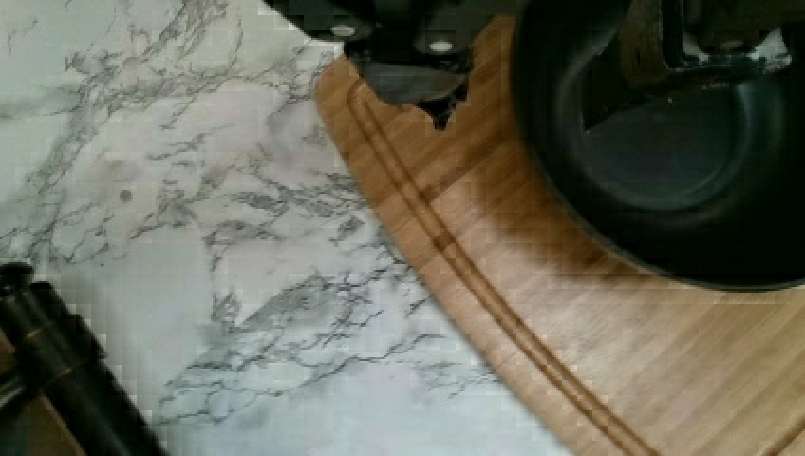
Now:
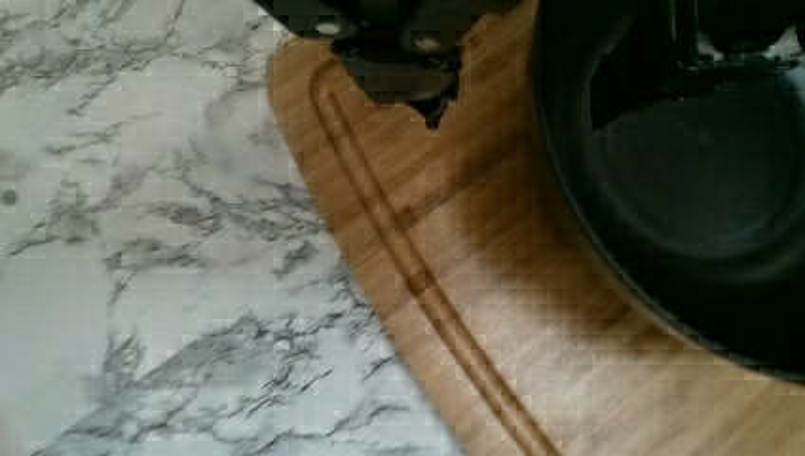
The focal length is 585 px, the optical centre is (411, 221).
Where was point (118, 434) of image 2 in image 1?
[227, 366]
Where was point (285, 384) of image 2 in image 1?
[348, 322]
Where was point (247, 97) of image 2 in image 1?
[299, 108]
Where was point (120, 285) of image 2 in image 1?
[217, 257]
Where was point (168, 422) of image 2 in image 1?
[263, 355]
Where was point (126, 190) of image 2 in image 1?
[213, 185]
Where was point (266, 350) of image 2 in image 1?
[331, 298]
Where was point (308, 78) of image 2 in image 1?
[346, 91]
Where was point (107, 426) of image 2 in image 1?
[218, 361]
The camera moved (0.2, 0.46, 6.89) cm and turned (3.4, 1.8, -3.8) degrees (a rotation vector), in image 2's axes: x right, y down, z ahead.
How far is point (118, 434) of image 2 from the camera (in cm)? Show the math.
In image 1: (227, 366)
Lens distortion: small
Corrected for the turn = (227, 366) rotated by (-3.4, -1.8, 3.8) degrees = (193, 392)
Parallax in x = 193 − 118 = 75 px
Pixels from centre = 193 − 411 = -218 px
Depth = (focal length × move right − pixels from centre × move ahead) / parallax = (585 × 0.2 − (-218) × 6.89) / 75 = (117 − (-1502.02)) / 75 = 1619.02 / 75 = 21.6 cm
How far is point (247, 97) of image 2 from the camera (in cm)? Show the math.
In image 1: (299, 108)
Lens distortion: small
Corrected for the turn = (299, 108) rotated by (-3.4, -1.8, 3.8) degrees = (288, 135)
Parallax in x = 288 − 247 = 41 px
Pixels from centre = 288 − 411 = -123 px
Depth = (focal length × move right − pixels from centre × move ahead) / parallax = (585 × 0.2 − (-123) × 6.89) / 41 = (117 − (-847.47)) / 41 = 964.47 / 41 = 23.5 cm
